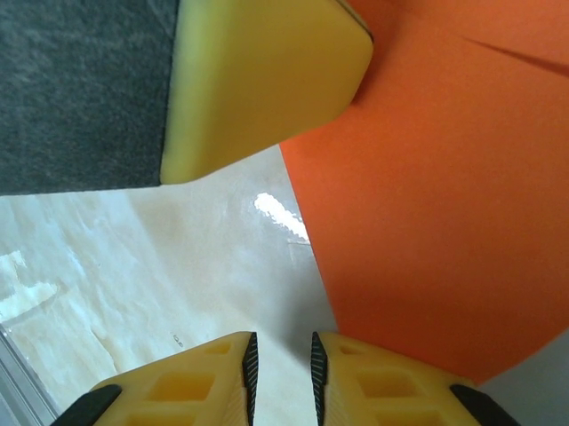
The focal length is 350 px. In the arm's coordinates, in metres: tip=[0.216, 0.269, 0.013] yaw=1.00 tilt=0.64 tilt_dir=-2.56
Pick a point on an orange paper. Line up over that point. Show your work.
Orange paper: pixel (431, 191)
Where the gripper would land: (296, 340)
Gap right in the image: about 0.032 m
Gap up in the image: about 0.044 m
Image right, in the arm's axes = (cos(yaw), sin(yaw)) = (cos(1.00), sin(1.00)) = (0.540, 0.841)
Image up, in the arm's axes = (-sin(yaw), cos(yaw)) = (-0.841, 0.540)
Move = gap right * image right + gap up * image up = 0.032 * (0.540, 0.841) + 0.044 * (-0.841, 0.540) = (-0.020, 0.051) m
Goal = tip + move = (0.216, 0.269) + (-0.020, 0.051) = (0.196, 0.320) m
Length of the move = sqrt((-0.020)^2 + 0.051^2) = 0.055 m
Lined up to begin with (within 0.02 m)? 0.055 >= 0.02, so no
